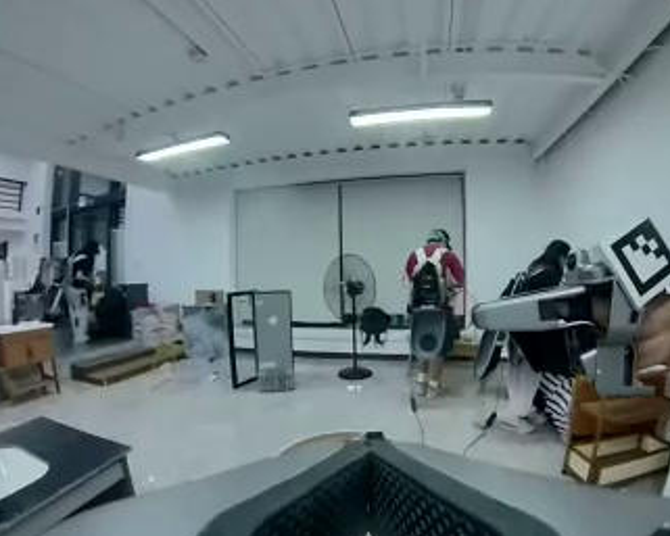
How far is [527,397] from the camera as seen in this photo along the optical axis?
197.3 cm

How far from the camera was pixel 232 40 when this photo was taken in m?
1.989

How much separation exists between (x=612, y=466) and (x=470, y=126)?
352.1 cm

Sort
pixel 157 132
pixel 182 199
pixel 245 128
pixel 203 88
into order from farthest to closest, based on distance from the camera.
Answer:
1. pixel 182 199
2. pixel 245 128
3. pixel 157 132
4. pixel 203 88

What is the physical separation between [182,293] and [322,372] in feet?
9.635

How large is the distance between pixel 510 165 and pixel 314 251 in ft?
9.894

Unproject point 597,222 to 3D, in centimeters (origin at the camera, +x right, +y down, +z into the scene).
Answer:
(240.4, -45.6, 233.4)

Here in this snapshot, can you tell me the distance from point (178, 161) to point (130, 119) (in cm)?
144.8

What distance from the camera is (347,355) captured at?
4.443 m

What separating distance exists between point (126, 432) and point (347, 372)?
7.841ft

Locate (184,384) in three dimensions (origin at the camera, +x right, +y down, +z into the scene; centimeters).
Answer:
(-174.5, 132.3, 333.1)

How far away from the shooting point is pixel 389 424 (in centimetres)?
231.9

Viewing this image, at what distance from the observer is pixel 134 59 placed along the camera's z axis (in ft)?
6.690

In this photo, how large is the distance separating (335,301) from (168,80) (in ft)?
9.557

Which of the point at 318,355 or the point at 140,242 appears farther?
the point at 140,242

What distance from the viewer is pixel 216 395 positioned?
3033mm

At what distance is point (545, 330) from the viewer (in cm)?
25.7

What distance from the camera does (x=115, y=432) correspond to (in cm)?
211.7

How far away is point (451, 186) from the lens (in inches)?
161.87

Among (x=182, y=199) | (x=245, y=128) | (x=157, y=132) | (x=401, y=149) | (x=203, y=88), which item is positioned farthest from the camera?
(x=182, y=199)

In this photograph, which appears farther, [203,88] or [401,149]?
[401,149]

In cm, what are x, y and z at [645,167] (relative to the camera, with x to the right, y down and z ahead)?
(223.3, -77.2, 162.9)

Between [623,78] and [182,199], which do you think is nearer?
[623,78]
